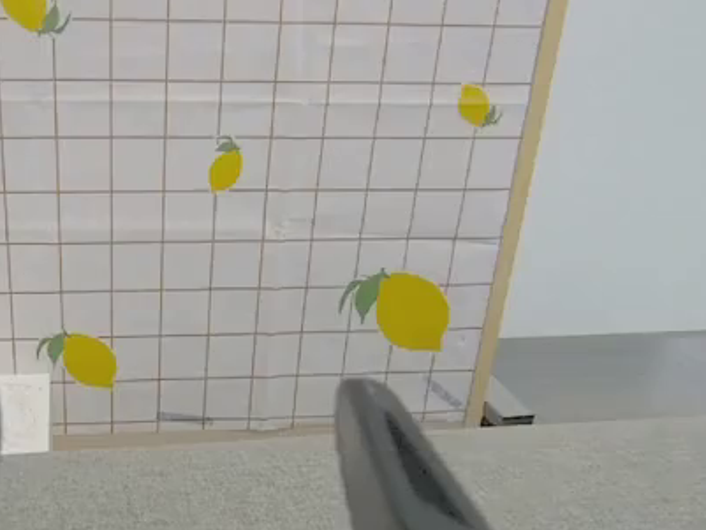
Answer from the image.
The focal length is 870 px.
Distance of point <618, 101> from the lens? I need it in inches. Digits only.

44.6

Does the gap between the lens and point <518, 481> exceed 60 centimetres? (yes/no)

No.

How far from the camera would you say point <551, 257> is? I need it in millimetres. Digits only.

1188

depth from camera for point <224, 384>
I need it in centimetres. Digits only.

90.1

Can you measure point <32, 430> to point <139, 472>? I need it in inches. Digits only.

17.1

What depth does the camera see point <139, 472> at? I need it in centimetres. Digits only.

33.9

